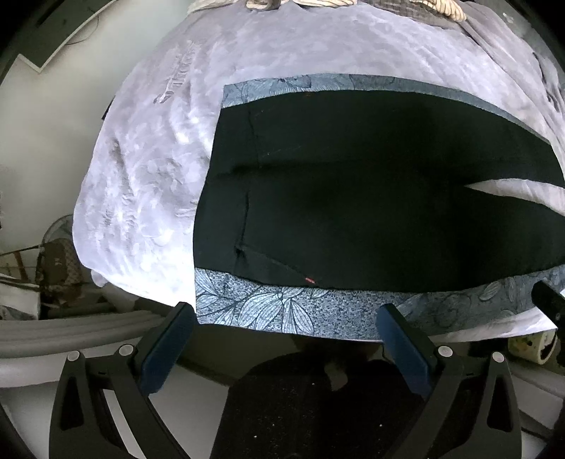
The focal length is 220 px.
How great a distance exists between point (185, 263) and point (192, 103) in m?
0.308

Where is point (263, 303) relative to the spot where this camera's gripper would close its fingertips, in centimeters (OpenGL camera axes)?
(-2.2, -3.8, -10.5)

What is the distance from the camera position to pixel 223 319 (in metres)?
0.246

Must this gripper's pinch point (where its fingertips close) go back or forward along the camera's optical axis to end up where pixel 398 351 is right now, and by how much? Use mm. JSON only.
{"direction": "back", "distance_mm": 49}

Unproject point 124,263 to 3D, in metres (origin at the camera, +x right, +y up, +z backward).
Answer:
(-0.281, -0.045, -0.307)

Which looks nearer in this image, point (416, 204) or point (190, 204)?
point (416, 204)

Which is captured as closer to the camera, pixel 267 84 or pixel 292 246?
pixel 292 246

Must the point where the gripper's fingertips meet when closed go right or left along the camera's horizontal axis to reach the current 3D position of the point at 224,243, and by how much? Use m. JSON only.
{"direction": "left", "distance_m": 0.071}

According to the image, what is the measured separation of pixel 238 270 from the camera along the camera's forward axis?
0.806ft

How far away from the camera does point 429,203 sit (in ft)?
0.729

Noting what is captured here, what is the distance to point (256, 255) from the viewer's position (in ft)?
0.800

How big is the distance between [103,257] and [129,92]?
450 mm

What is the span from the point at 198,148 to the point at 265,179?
145 mm

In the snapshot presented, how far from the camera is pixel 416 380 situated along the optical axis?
6.1 centimetres

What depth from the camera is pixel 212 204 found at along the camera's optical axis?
0.910 feet

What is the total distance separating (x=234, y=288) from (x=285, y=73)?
36.2 cm

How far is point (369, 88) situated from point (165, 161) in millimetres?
370

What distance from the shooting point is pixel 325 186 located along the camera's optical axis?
253 millimetres

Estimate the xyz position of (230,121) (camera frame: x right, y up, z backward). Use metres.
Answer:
(-0.087, 0.189, -0.308)

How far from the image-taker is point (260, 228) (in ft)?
0.823

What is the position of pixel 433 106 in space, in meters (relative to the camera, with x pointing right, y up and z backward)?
(0.249, 0.219, -0.246)

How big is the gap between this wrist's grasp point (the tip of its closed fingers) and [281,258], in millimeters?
106

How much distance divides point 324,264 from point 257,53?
43.3 centimetres

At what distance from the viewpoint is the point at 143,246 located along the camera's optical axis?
0.298m

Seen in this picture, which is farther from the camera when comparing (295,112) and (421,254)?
(295,112)
